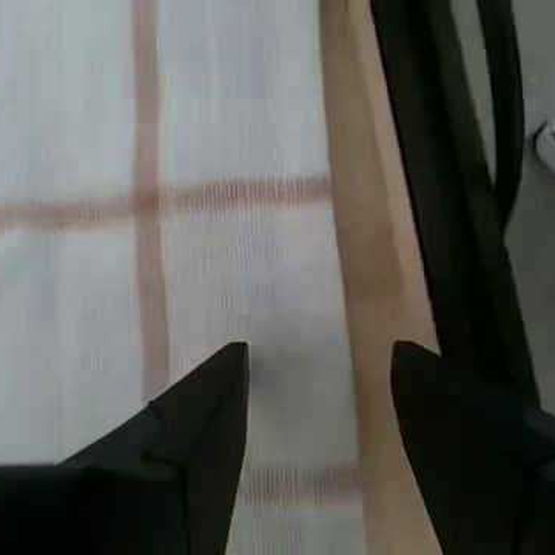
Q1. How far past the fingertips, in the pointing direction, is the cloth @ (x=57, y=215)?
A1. about 2.8cm

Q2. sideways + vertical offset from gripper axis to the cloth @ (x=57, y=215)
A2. 6.7cm to the left and 2.8cm up

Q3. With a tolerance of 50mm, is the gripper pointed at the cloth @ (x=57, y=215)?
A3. no

